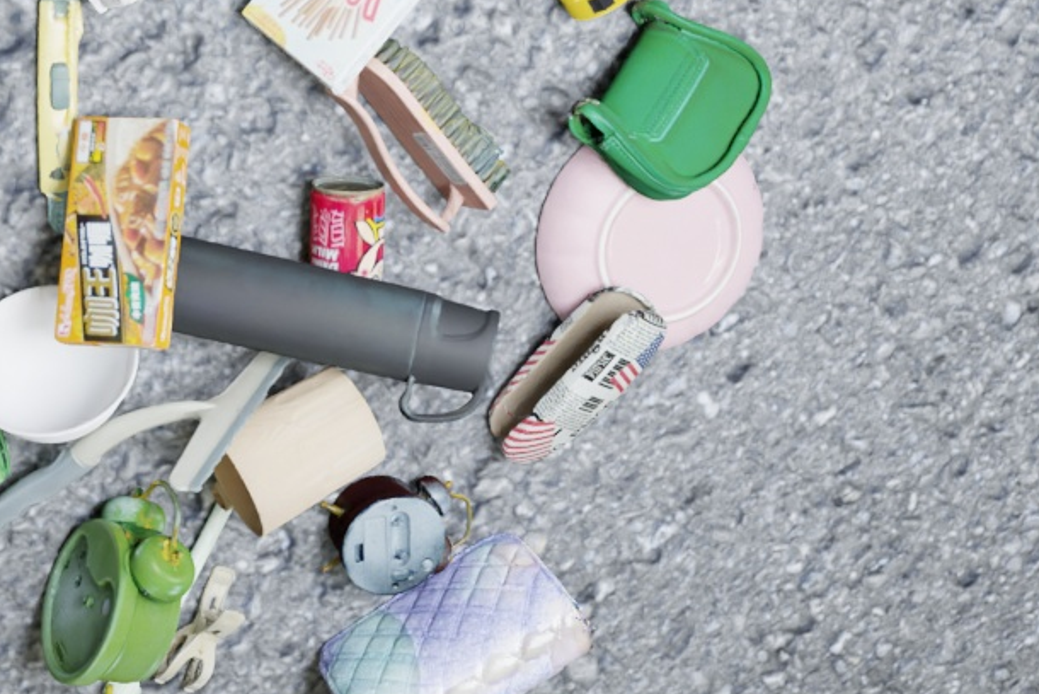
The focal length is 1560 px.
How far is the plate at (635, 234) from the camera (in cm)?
120.4
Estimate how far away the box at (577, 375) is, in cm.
118.2
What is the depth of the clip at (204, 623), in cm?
118.4
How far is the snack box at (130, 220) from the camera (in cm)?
104.1
